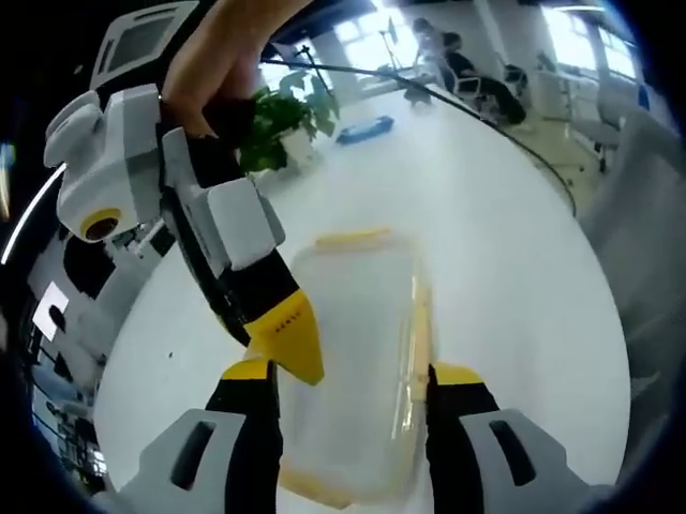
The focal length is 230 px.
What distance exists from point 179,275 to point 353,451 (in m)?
0.59

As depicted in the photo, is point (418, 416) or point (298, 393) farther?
point (298, 393)

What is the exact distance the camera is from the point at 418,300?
19.9 cm

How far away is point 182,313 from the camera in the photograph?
1.144 ft

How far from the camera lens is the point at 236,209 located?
68 mm

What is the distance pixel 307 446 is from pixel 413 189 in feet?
1.13

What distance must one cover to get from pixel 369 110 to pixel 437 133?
0.69 m

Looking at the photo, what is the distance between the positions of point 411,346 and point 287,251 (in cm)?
23.6

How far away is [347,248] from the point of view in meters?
0.29

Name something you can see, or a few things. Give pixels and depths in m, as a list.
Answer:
- container (354, 364): 0.179 m

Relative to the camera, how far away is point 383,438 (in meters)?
0.12

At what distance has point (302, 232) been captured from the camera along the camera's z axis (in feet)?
1.17

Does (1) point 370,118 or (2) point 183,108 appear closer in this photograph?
(2) point 183,108

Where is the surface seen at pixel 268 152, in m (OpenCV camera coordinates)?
(-0.212, -0.273, 0.524)

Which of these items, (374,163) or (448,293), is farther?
(374,163)

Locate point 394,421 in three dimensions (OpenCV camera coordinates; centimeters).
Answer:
(3.3, 12.0, 13.2)

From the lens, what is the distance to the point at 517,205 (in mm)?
222

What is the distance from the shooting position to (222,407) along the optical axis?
0.06 meters
